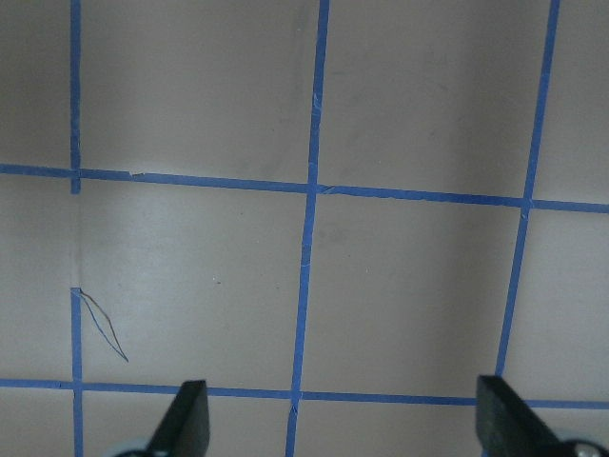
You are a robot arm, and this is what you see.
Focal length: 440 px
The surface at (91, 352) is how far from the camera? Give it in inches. 19.3 inches or so.
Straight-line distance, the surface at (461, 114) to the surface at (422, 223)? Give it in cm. Looks like 12.1 centimetres.
